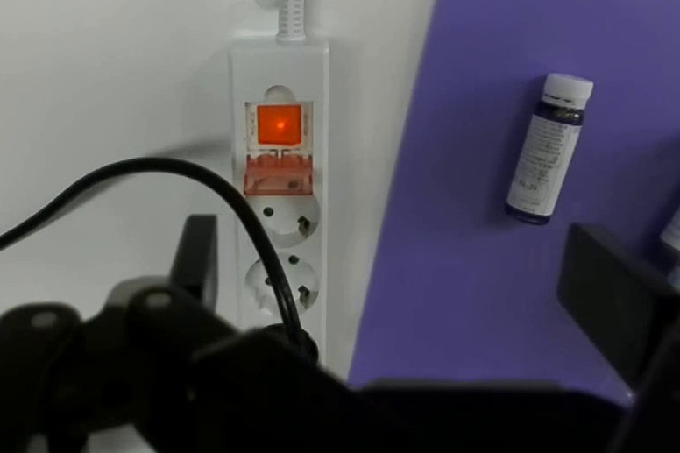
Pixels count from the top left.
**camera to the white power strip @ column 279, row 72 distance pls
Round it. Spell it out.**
Twelve inches.

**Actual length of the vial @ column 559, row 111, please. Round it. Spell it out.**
Three inches.

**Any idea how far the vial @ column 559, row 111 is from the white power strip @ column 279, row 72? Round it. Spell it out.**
Six inches.

